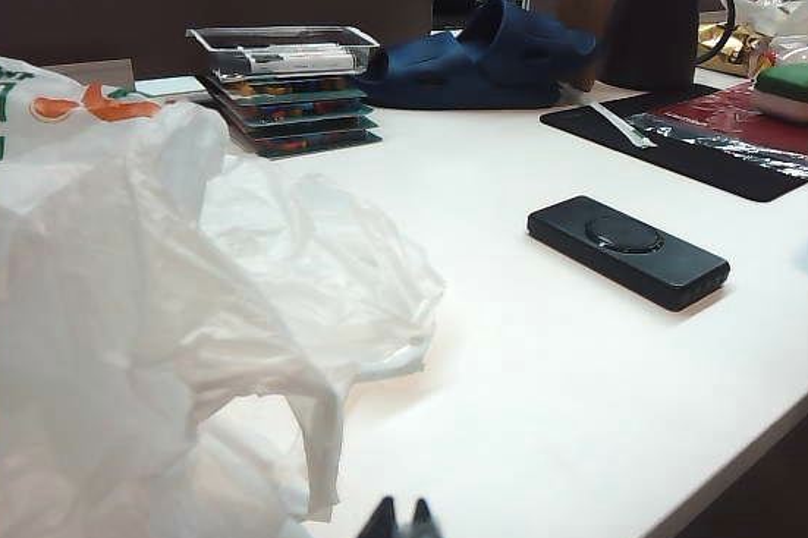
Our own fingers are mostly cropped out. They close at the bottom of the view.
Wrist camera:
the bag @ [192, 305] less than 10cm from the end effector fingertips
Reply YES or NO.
NO
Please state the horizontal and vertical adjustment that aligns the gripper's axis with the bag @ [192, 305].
7.5cm to the left / 3.2cm down
